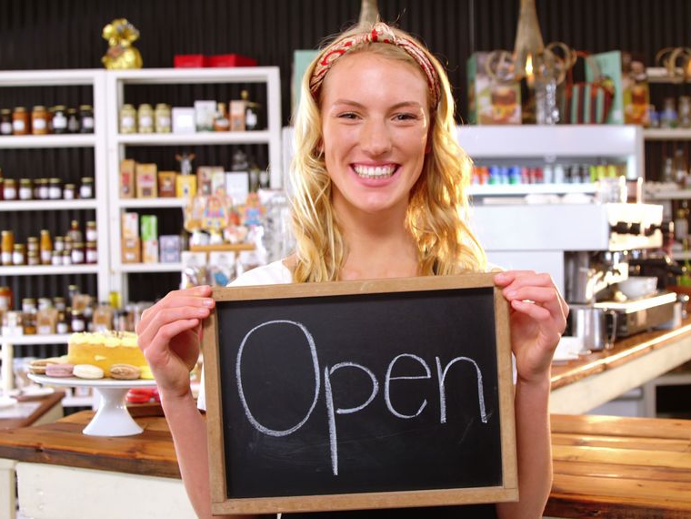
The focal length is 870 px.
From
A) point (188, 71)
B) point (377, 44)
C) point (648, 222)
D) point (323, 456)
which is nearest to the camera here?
point (323, 456)

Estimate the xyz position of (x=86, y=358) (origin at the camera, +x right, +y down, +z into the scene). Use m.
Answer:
(-0.67, 0.26, 2.31)

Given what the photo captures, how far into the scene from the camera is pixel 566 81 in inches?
228

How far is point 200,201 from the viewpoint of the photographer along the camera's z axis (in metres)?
3.83

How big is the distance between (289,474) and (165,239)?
447 cm

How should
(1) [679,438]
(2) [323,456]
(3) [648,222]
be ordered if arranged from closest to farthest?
(2) [323,456], (1) [679,438], (3) [648,222]

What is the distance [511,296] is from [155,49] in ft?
17.0

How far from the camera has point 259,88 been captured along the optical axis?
5.79m

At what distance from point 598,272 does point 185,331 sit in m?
2.36

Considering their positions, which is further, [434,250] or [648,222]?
[648,222]

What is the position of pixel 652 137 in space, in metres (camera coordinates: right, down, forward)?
(2.04, -0.81, 5.68)

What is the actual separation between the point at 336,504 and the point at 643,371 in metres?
2.27

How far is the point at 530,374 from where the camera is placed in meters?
1.27

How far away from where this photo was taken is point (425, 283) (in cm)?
120

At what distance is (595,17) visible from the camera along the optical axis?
5.99 metres

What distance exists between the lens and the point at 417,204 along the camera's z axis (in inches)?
62.6

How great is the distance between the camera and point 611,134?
17.4 ft

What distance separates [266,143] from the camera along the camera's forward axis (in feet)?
19.0

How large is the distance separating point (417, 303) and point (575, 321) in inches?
80.5

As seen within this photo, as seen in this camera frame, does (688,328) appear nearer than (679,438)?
No

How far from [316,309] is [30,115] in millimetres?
4902

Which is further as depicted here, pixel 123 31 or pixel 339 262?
pixel 123 31

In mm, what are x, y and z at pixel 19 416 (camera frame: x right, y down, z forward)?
(-1222, 590, 3360)
